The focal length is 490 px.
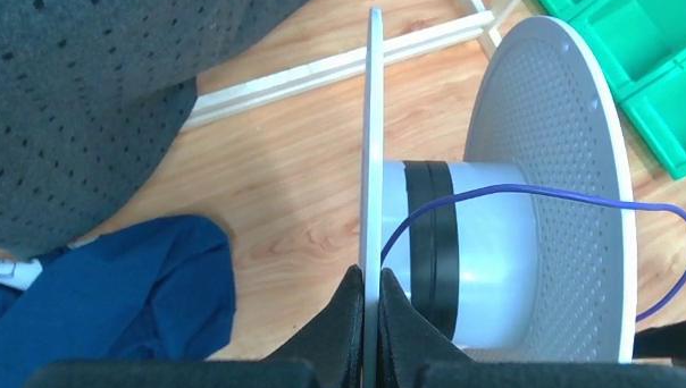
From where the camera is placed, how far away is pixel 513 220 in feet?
0.569

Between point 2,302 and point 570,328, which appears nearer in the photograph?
point 570,328

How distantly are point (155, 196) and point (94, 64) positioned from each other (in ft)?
0.890

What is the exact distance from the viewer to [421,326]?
91mm

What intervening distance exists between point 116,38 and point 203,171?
0.284m

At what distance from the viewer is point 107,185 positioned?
392mm

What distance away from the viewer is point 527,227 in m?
0.173

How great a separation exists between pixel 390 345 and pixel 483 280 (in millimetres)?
99

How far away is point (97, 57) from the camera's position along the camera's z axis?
236mm

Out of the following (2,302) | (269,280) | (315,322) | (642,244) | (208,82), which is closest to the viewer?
(315,322)

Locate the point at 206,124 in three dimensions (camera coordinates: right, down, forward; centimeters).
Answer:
(-14.2, -7.3, 52.5)

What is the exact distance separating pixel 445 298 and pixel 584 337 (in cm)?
5.3

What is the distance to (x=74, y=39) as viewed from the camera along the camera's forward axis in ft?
0.692

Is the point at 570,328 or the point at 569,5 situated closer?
the point at 570,328

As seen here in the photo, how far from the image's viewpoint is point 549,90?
0.165m

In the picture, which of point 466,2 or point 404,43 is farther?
point 466,2

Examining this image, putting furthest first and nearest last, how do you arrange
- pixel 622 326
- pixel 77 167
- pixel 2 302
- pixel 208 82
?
pixel 208 82 > pixel 2 302 > pixel 77 167 > pixel 622 326

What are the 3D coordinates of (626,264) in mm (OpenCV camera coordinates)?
(71, 18, 117)

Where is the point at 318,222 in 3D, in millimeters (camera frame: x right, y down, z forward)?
(-25, 31, 518)

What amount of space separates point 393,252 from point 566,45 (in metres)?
0.090

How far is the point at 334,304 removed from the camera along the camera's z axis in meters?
0.104

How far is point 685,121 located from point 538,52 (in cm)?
62.1

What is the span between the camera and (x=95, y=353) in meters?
0.404
